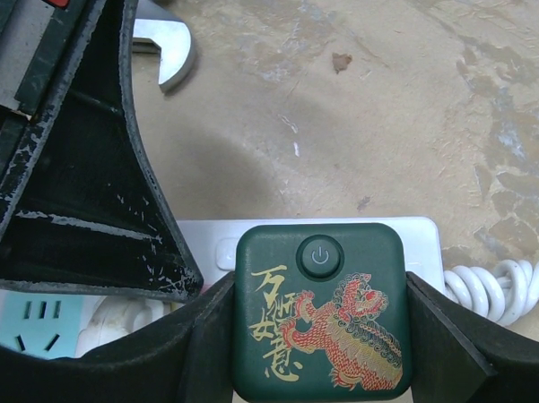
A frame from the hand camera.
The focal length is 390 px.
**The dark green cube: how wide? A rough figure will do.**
54mm

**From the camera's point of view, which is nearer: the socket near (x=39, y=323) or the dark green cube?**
The dark green cube

